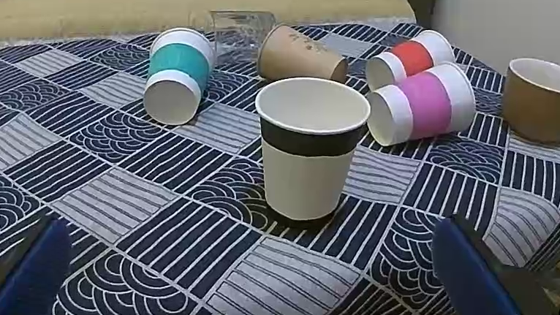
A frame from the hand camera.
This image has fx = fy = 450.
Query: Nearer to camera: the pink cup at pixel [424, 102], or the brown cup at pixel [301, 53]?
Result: The pink cup is in front.
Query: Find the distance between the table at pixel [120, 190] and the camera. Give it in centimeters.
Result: I'd say 34.7 cm.
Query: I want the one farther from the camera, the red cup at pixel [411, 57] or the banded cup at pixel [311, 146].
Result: It's the red cup.
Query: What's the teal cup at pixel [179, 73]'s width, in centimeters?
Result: About 6.1 cm, judging by the image.
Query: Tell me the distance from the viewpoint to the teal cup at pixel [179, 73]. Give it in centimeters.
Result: Its depth is about 42.7 cm.
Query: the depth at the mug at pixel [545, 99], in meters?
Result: Around 0.389 m.
